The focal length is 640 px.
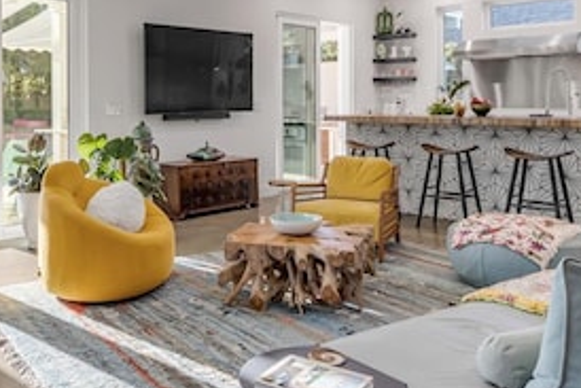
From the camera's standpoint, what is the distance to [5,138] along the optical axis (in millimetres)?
5265

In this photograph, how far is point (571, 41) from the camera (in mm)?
7643

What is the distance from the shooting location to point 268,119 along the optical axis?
7875mm

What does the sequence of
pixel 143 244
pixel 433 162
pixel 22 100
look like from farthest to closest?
1. pixel 433 162
2. pixel 22 100
3. pixel 143 244

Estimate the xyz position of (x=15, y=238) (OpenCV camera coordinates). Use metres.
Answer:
(-2.39, 0.38, 5.40)

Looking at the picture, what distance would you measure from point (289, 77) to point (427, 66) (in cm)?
206

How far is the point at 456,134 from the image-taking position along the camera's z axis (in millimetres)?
6218

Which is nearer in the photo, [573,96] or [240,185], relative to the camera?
[573,96]

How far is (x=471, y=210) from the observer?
20.8 feet

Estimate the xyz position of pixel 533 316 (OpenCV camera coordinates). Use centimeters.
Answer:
(93, 46, 276)

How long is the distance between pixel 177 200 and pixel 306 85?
288 cm

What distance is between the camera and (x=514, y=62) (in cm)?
834

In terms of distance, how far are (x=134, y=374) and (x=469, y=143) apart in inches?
165

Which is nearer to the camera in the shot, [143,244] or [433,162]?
[143,244]

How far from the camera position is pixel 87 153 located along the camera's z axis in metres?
5.40

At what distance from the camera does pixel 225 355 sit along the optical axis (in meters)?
3.15

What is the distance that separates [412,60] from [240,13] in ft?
9.50

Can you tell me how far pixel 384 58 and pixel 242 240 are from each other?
20.4ft

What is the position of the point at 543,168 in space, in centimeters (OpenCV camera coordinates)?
(211, -26, 582)

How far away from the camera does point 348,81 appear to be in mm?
9013

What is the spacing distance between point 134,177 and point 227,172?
64.5 inches

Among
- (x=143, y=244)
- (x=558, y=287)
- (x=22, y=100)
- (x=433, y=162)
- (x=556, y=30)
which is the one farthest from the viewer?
(x=556, y=30)

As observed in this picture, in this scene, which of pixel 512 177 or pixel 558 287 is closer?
pixel 558 287
